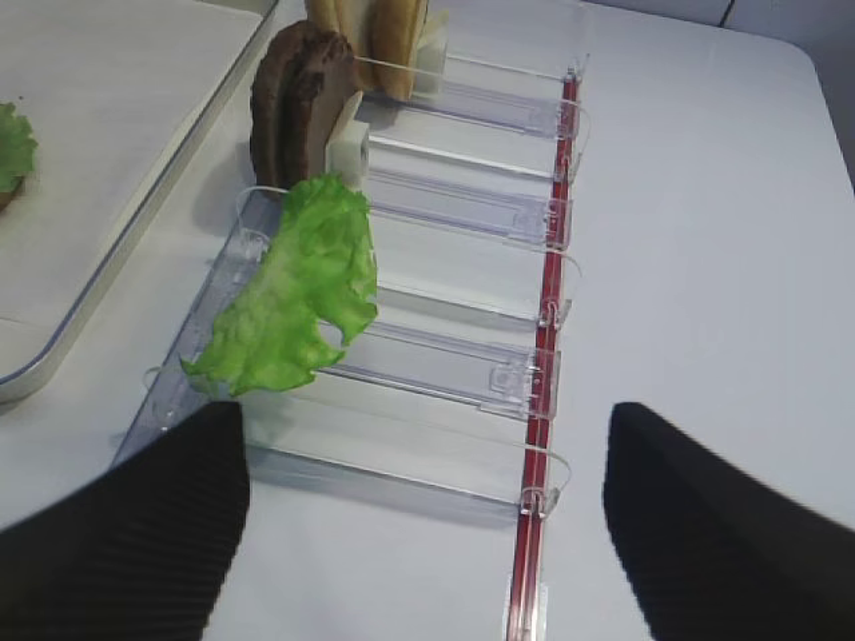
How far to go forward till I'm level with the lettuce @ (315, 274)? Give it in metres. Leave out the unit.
0.147
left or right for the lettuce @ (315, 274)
left
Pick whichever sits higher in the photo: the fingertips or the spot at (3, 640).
the fingertips
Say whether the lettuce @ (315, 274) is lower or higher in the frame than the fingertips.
higher
